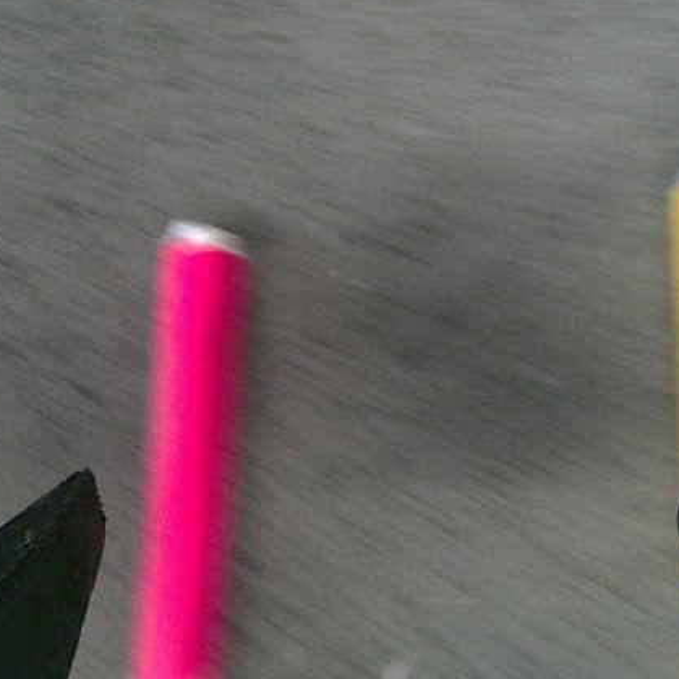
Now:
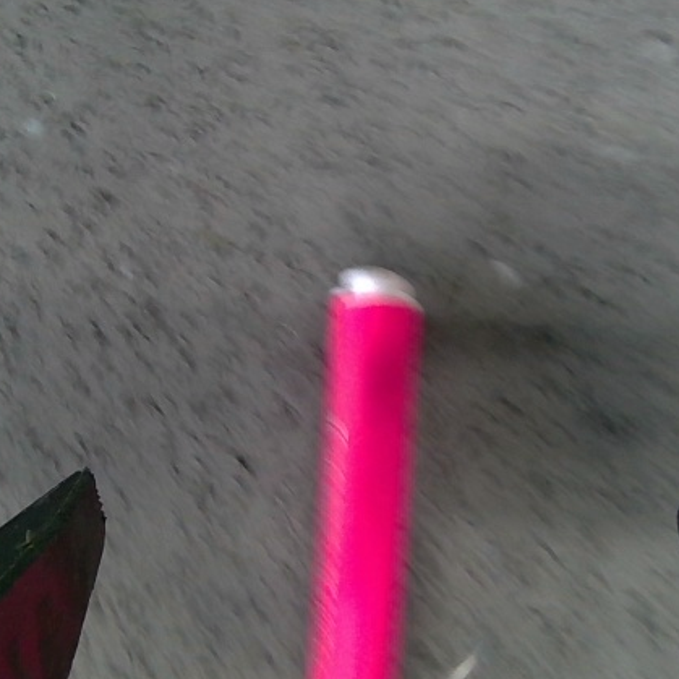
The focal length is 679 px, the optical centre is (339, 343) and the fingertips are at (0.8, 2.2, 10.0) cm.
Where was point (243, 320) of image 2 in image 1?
[95, 275]
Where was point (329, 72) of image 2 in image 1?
[171, 61]
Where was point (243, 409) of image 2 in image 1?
[94, 352]
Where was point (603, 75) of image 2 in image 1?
[408, 67]
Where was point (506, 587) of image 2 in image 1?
[324, 502]
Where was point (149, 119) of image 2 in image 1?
[12, 100]
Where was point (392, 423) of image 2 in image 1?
[214, 357]
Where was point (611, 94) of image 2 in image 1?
[414, 83]
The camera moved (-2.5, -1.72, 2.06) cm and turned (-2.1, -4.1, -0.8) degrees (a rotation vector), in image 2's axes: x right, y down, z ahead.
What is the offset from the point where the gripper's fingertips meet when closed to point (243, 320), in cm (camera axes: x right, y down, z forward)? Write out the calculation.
In image 1: (95, 275)
Lens distortion: small
Corrected for the turn = (95, 275) rotated by (2.1, 4.1, 0.8) degrees = (149, 249)
Parallax in x = 149 - 243 = -94 px
Pixels from centre = 149 - 339 = -190 px
Depth = (focal length · move right - pixels from centre · move ahead) / parallax = (679 · (-2.5) - (-190) · 2.06) / (-94) = (-1697.5 - (-391.4)) / (-94) = -1306.1 / (-94) = 13.9 cm
Right of the camera = (x - centre x) · depth / focal length = (243 - 339) · 13.9 / 679 = -2.0 cm
Down from the camera = (y - centre y) · depth / focal length = (320 - 343) · 13.9 / 679 = -0.5 cm
From the fingertips = (right, down, depth) - fingertips = (-2.0, -0.5, 13.9) - (0.8, 2.2, 10.0) = (-2.8, -2.7, 3.9) cm
Would closing now pinch that exact spot? no
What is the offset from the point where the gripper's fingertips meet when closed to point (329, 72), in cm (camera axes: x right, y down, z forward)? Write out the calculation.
In image 1: (171, 61)
Lens distortion: small
Corrected for the turn = (171, 61) rotated by (2.1, 4.1, 0.8) degrees = (224, 34)
Parallax in x = 224 - 329 = -105 px
Pixels from centre = 224 - 339 = -115 px
Depth = (focal length · move right - pixels from centre · move ahead) / parallax = (679 · (-2.5) - (-115) · 2.06) / (-105) = (-1697.5 - (-236.9)) / (-105) = -1460.6 / (-105) = 13.9 cm
Right of the camera = (x - centre x) · depth / focal length = (329 - 339) · 13.9 / 679 = -0.2 cm
Down from the camera = (y - centre y) · depth / focal length = (72 - 343) · 13.9 / 679 = -5.5 cm
From the fingertips = (right, down, depth) - fingertips = (-0.2, -5.5, 13.9) - (0.8, 2.2, 10.0) = (-1.0, -7.7, 3.9) cm
Would closing now pinch that exact spot? no
